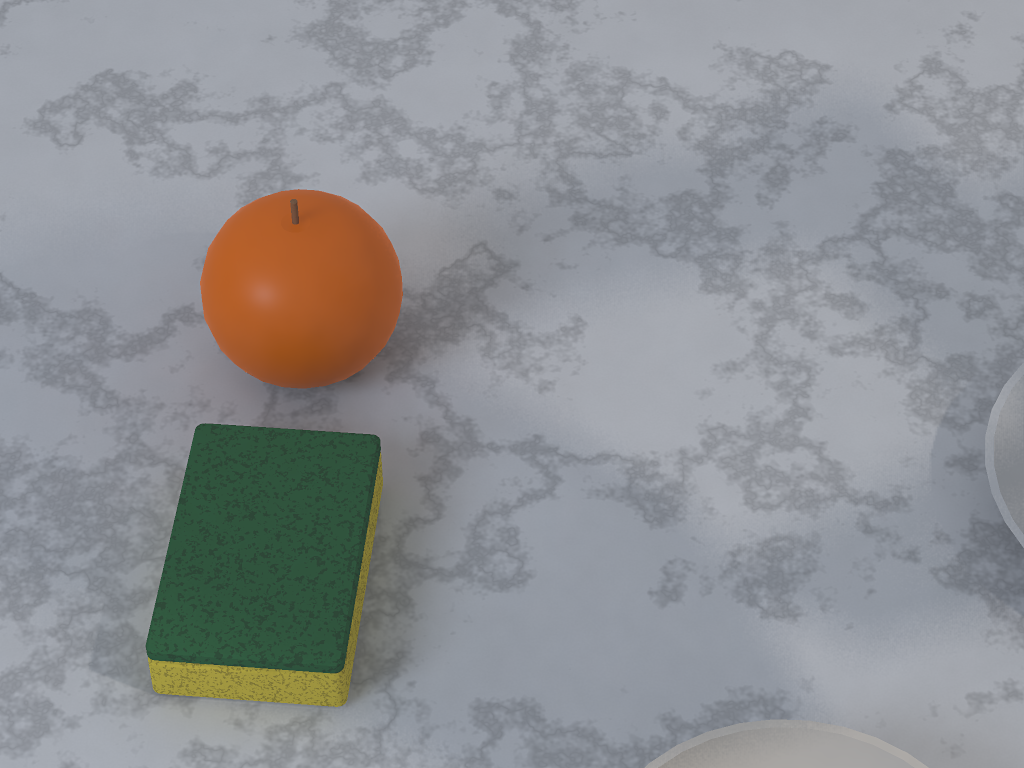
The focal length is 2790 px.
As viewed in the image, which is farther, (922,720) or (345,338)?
(345,338)

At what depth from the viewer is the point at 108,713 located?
3.019ft

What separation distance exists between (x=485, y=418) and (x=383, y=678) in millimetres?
120

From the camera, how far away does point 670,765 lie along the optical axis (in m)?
0.86

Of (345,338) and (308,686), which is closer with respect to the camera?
(308,686)

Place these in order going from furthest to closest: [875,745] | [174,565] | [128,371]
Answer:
1. [128,371]
2. [174,565]
3. [875,745]

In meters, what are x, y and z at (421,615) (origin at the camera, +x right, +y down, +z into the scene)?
(-0.031, 0.079, 0.947)

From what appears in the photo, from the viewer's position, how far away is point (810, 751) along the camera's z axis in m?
0.87

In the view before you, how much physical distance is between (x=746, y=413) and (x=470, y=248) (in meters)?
0.13

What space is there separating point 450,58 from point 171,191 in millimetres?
133

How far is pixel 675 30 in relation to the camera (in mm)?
1149

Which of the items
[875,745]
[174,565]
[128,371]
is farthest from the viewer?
[128,371]

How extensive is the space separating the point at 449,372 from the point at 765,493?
0.13 meters

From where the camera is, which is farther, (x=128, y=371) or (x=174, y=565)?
(x=128, y=371)

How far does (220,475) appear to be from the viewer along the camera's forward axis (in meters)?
0.96

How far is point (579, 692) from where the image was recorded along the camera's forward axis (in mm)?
924

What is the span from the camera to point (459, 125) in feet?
3.65

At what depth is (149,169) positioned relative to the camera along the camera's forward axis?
1096mm

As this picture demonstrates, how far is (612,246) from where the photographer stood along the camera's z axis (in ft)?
3.49

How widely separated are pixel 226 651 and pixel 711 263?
0.26 meters

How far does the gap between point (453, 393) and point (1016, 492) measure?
206 millimetres

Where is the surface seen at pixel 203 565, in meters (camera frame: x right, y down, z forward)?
(-0.103, 0.060, 0.929)

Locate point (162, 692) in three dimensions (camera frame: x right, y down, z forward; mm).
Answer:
(-116, 102, 922)
